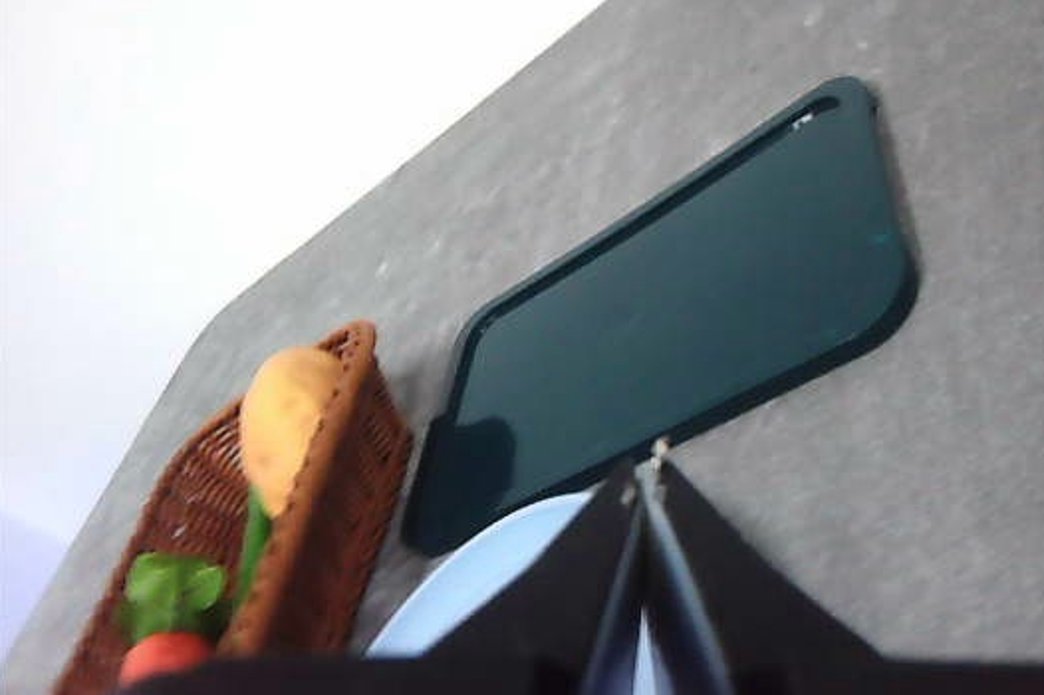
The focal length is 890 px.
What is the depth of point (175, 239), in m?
0.98
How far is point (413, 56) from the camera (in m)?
0.81
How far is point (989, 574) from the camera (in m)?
0.23
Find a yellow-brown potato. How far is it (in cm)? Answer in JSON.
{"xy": [292, 388], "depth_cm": 43.7}
